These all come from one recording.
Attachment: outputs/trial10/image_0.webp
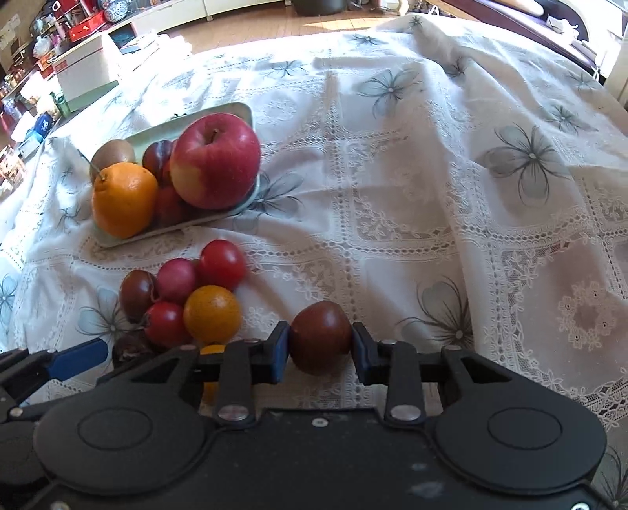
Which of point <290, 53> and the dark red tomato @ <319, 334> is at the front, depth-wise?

dark red tomato @ <319, 334>

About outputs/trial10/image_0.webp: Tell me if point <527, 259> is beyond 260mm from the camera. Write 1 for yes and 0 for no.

0

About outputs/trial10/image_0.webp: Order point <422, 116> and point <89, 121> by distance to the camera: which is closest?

point <422, 116>

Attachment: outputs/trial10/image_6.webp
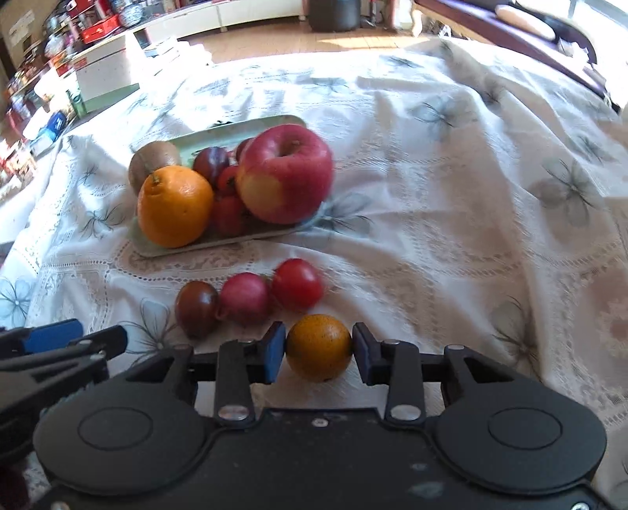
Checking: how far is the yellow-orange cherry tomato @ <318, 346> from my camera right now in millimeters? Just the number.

121

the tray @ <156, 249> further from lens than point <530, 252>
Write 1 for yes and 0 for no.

1

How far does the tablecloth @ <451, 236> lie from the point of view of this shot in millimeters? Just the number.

216

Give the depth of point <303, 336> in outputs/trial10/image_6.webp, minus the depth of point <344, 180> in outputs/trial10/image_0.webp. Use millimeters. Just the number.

-110

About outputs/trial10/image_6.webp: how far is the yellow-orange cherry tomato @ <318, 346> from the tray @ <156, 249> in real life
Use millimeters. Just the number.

193

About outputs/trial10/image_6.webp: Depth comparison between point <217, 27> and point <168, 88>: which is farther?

point <217, 27>

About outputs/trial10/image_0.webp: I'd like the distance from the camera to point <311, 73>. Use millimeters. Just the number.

340

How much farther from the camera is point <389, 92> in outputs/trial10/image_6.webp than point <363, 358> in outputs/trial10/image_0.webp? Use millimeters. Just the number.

231

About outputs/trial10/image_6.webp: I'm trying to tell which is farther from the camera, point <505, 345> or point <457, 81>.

point <457, 81>

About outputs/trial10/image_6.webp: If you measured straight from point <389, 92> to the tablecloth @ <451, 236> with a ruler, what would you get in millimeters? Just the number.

230

